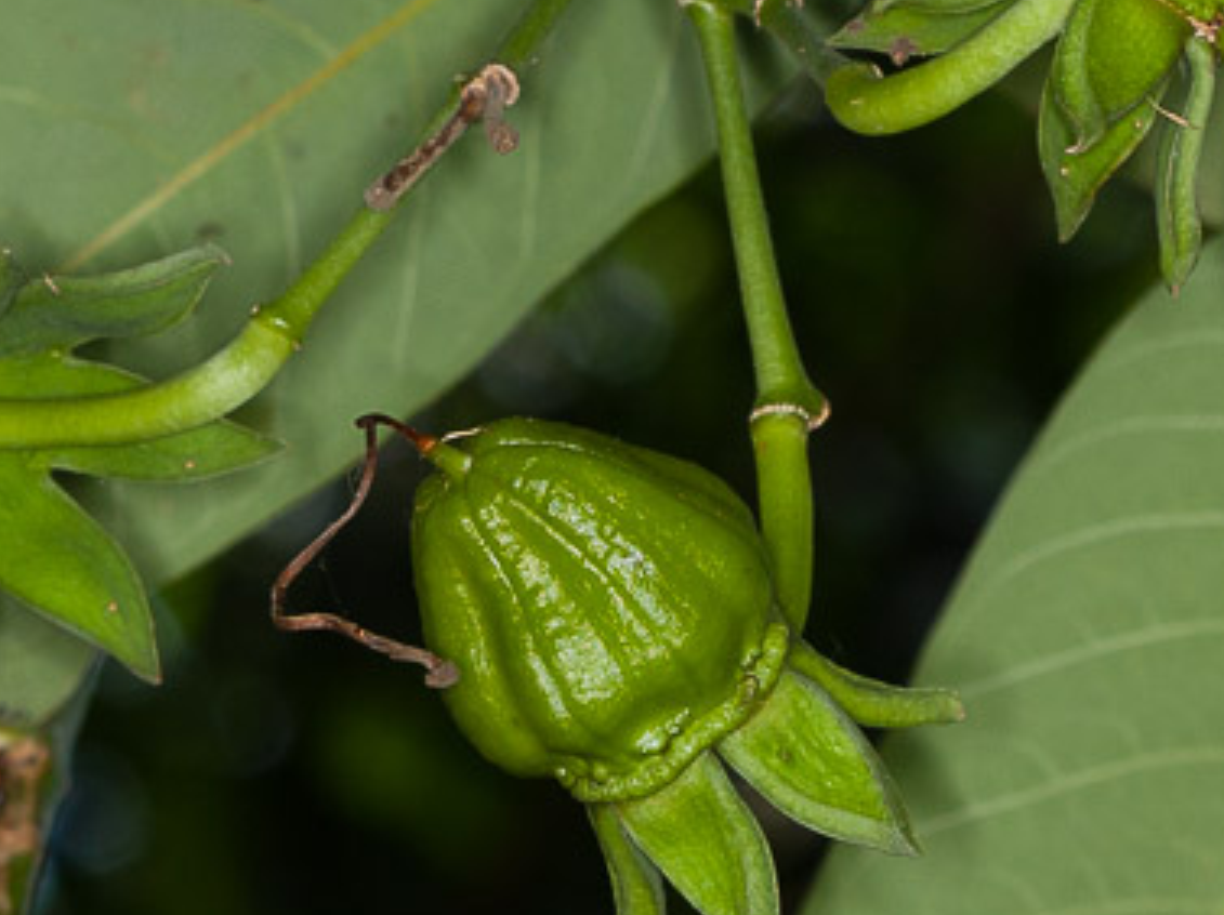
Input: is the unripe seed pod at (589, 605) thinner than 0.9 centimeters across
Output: no
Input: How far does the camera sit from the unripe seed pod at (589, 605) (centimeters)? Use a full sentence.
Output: From where the picture was taken, the unripe seed pod at (589, 605) is about 21 centimeters away.
